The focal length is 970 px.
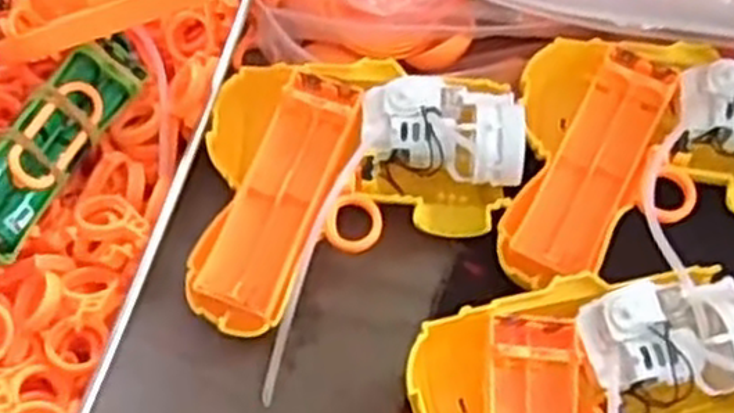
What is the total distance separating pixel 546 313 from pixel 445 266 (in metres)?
0.060

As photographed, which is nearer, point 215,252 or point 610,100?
point 215,252

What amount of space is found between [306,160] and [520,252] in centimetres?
9.9

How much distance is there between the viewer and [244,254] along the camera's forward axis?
0.398 metres

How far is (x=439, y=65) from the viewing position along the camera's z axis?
0.465 m

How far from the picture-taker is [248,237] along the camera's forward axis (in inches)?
15.82

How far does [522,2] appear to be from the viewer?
44.9 centimetres

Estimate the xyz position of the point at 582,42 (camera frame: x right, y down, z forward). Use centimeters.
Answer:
(9.8, -7.5, 44.6)

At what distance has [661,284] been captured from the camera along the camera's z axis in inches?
14.92

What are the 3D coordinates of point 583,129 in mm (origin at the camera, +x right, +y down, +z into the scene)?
(95, -34, 430)

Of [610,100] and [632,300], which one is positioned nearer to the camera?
[632,300]

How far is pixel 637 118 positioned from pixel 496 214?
80 mm

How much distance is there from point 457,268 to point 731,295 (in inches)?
4.29

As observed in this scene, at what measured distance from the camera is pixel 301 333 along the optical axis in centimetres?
40.3

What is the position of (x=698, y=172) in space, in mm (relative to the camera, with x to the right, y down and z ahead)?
(140, -14, 419)

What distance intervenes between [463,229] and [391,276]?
38 millimetres

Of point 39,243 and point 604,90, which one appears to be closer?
point 39,243

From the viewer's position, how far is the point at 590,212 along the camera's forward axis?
412mm

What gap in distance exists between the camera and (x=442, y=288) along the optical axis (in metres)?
0.416

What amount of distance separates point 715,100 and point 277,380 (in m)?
0.221

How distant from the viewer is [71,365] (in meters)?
0.364
